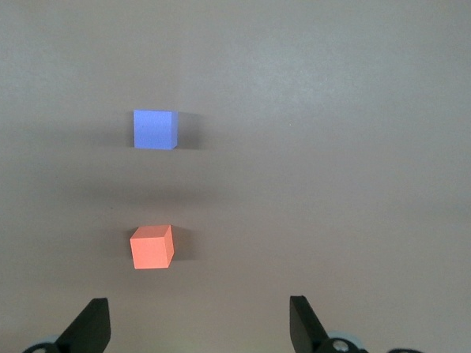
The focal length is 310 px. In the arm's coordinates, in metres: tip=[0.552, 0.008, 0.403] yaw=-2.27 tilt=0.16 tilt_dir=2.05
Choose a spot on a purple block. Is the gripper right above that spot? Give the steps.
Purple block: pixel (155, 130)
Going straight down, the gripper lands at: (225, 166)
Error right in the picture ≈ -0.108 m
Error up in the picture ≈ 0.068 m
Picture right, in the arm's axes = (cos(yaw), sin(yaw)) = (cos(-2.27), sin(-2.27)) = (-0.644, -0.765)
Picture up, in the arm's axes = (-sin(yaw), cos(yaw)) = (0.765, -0.644)
Move = error right × picture right + error up × picture up = -0.108 × (-0.644, -0.765) + 0.068 × (0.765, -0.644) = (0.122, 0.039) m
Goal = tip + move = (0.552, 0.008) + (0.122, 0.039) = (0.674, 0.047) m
Length of the move = √(0.122² + 0.039²) = 0.128 m
Lined up (within 0.02 m)? 0.128 ≥ 0.02, so no
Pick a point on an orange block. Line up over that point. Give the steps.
Orange block: pixel (151, 246)
Going straight down, the gripper lands at: (225, 166)
Error right in the picture ≈ -0.129 m
Error up in the picture ≈ -0.133 m
Picture right, in the arm's axes = (cos(yaw), sin(yaw)) = (cos(-2.27), sin(-2.27)) = (-0.644, -0.765)
Picture up, in the arm's axes = (-sin(yaw), cos(yaw)) = (0.765, -0.644)
Move = error right × picture right + error up × picture up = -0.129 × (-0.644, -0.765) + (-0.133) × (0.765, -0.644) = (-0.019, 0.184) m
Goal = tip + move = (0.552, 0.008) + (-0.019, 0.184) = (0.533, 0.192) m
Length of the move = √((-0.019)² + 0.184²) = 0.185 m
Lined up before the move (within 0.02 m)? 0.185 ≥ 0.02, so no
